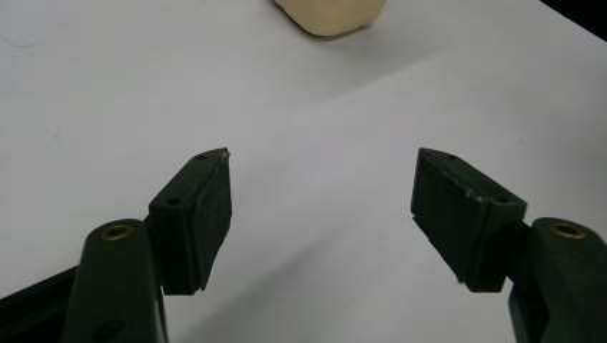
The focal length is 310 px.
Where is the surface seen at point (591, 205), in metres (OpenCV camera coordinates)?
(0.209, 0.024, 0.224)

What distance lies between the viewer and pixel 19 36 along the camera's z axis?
7.04 inches

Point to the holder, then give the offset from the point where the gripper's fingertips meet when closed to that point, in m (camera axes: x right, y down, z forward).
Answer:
(329, 15), offset (0.010, -0.119, 0.120)

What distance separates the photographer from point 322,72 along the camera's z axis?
0.229m

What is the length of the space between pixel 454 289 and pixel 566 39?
381 mm

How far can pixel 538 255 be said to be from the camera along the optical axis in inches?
2.54

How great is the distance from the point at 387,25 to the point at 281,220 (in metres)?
0.224

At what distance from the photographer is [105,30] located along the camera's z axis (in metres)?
0.197

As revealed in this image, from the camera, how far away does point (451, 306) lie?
0.516 ft

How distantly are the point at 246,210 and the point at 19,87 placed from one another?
0.136 meters

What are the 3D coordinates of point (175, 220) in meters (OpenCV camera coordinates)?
(-0.029, 0.011, 0.070)

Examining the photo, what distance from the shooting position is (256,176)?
0.169 metres

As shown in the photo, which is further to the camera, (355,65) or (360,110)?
(355,65)

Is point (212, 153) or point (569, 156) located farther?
point (569, 156)

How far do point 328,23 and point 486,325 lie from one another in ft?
0.728

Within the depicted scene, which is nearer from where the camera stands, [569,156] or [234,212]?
[234,212]

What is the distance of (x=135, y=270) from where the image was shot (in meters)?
0.059

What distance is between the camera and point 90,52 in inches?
7.31
